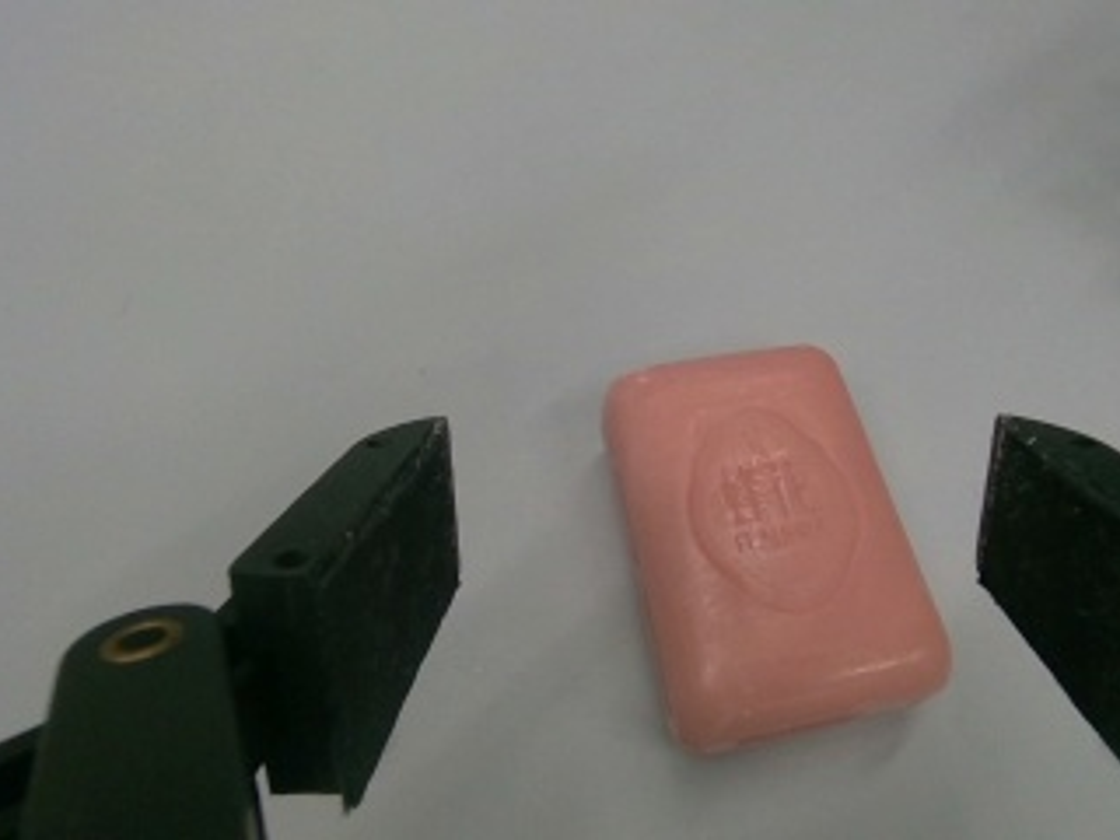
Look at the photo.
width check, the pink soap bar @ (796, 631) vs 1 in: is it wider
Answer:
Yep
